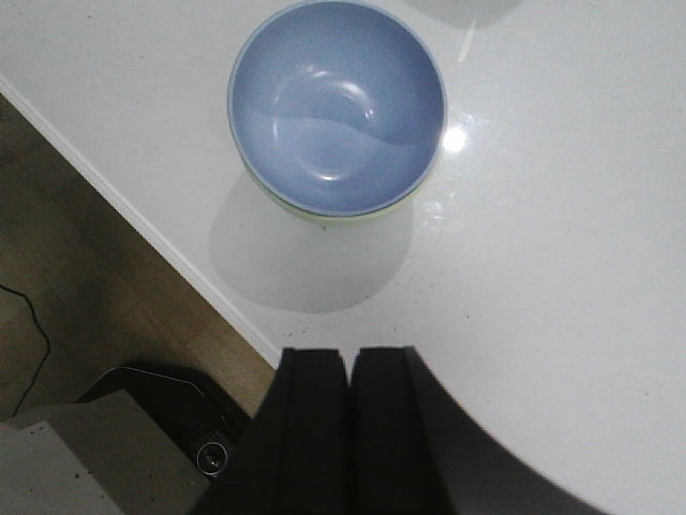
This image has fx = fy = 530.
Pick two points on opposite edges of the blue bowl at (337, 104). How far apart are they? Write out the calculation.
Real span ≈ 13.5 cm
Opposite edges: (228, 108), (444, 108)
Apparent span = 444 - 228 = 216 px
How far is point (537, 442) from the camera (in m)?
0.332
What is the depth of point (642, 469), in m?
0.327
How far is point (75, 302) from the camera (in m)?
1.073
